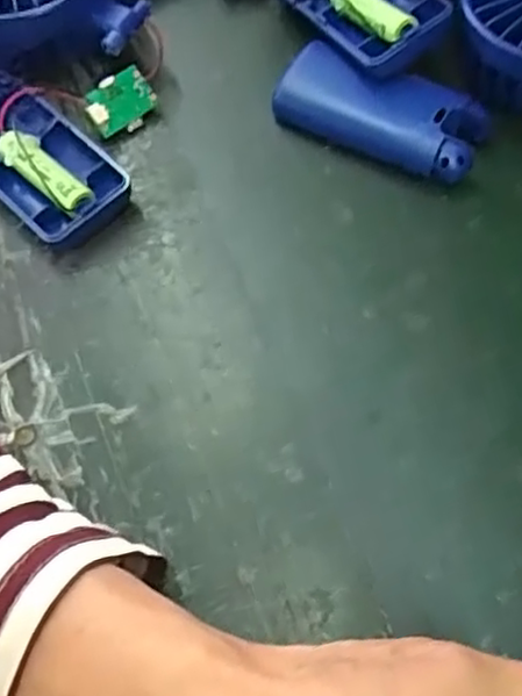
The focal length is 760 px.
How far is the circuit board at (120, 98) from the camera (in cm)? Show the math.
Edge pixels: (89, 120), (151, 86)
Actual span ≈ 3.2 cm
Apparent span = √((151 − 89)² + (120 − 86)²) = 71 px
Depth = focal length × actual span / apparent span = 760 × 3.2 / 71 = 34.3 cm
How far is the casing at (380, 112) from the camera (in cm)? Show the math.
Edge pixels: (281, 77), (474, 152)
Actual span ≈ 9.2 cm
Apparent span = √((474 − 281)² + (152 − 77)²) = 207 px
Depth = focal length × actual span / apparent span = 760 × 9.2 / 207 = 33.8 cm
